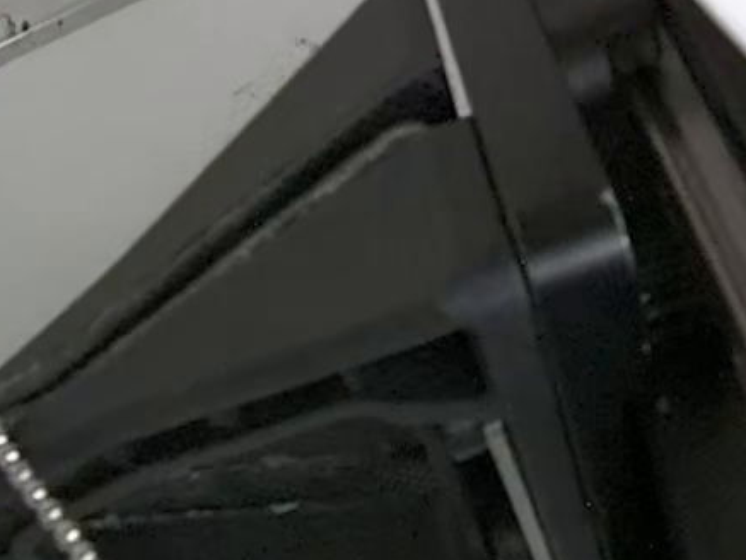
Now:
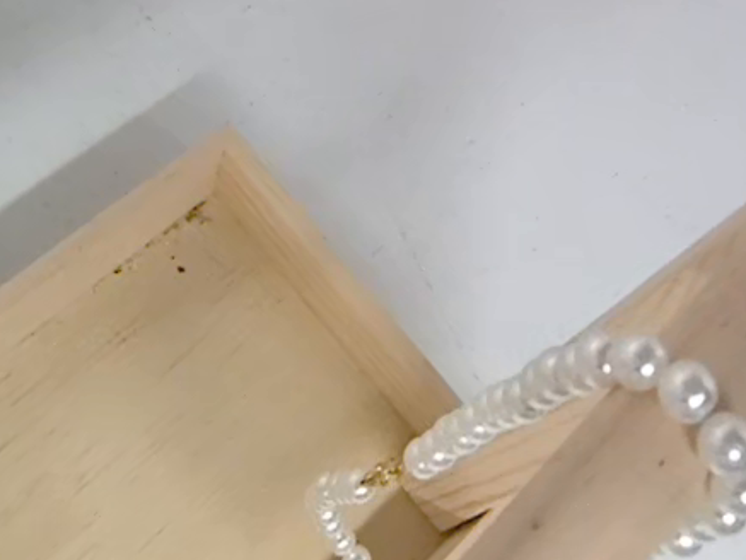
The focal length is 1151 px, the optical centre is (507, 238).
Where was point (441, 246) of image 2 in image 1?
hidden
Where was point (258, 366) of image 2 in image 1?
hidden
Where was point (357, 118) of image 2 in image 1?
hidden
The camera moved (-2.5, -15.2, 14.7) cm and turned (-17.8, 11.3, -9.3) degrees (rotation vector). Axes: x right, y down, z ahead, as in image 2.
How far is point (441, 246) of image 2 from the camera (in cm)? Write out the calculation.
Same point in image 1: hidden, so can't triangulate
Estimated depth ≈ 42.7 cm
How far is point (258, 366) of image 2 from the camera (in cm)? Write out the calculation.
Same point in image 1: hidden, so can't triangulate
Estimated depth ≈ 38.7 cm
